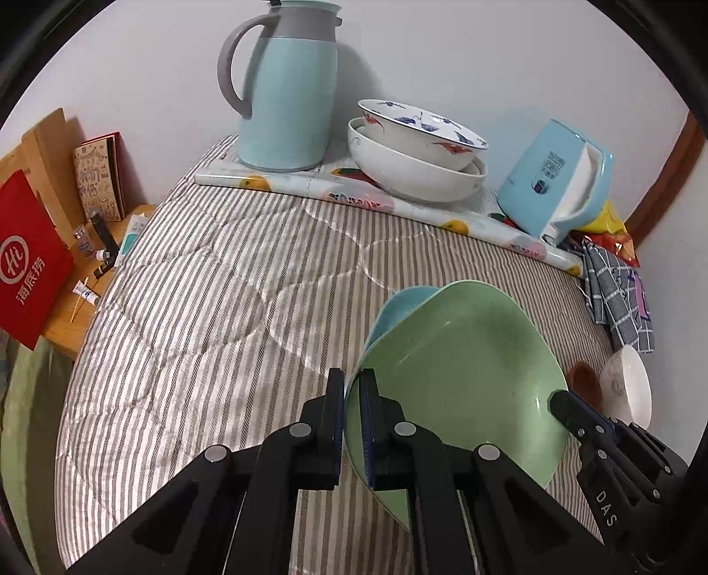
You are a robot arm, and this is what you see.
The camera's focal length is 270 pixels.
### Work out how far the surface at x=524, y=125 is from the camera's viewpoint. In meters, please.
Its depth is about 0.331 m.

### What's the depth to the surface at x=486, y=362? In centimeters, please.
Depth: 16.0 cm.

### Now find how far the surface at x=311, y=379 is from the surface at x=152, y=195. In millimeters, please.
The distance is about 606 mm.

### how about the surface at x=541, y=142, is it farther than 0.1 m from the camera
Yep.

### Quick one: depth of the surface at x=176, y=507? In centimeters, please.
About 4.5 cm from the camera.

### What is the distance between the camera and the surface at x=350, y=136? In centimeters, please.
28.1 cm, roughly.

